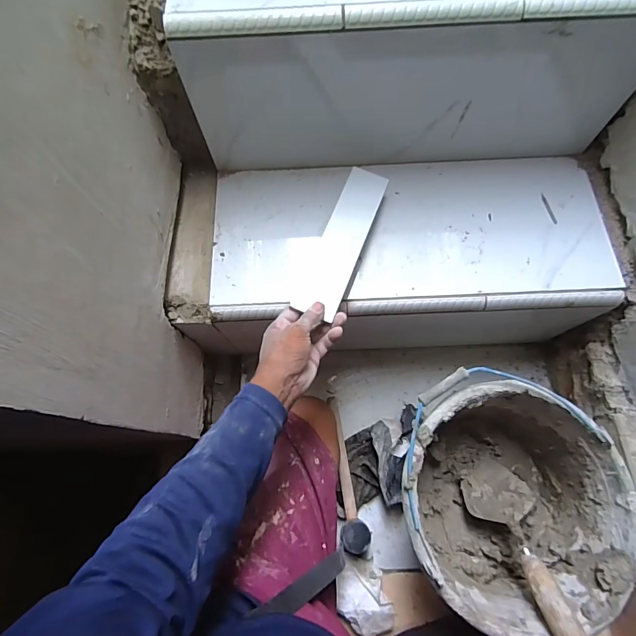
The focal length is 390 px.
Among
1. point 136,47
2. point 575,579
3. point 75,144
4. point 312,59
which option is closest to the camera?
point 75,144

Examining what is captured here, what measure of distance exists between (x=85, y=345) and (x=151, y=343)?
0.466ft

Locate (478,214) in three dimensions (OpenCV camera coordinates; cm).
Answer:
(25.2, -16.4, 60.3)

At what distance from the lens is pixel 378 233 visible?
0.60 meters

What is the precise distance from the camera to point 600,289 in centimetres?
56.4

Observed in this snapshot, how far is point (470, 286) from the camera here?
22.29 inches

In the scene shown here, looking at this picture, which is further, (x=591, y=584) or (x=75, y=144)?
(x=591, y=584)

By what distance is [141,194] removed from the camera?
0.49 m

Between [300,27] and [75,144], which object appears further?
[300,27]

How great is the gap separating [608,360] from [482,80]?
1.667ft

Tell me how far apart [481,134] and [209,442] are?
2.294 ft

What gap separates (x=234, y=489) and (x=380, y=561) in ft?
1.39

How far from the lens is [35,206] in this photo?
0.32 m

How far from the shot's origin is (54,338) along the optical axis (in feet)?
1.11

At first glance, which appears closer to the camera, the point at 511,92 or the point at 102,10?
the point at 102,10

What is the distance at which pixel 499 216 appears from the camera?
0.60 metres

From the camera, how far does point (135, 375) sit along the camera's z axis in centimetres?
48.0

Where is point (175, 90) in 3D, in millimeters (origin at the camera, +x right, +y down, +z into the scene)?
(-193, -309, 519)

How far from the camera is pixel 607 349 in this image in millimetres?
621

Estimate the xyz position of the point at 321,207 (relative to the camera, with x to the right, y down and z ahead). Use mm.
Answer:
(7, -177, 616)

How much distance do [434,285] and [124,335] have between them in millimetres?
417

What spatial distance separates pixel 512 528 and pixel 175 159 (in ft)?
2.36

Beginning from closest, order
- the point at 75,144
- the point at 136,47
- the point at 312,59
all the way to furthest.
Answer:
the point at 75,144 → the point at 136,47 → the point at 312,59
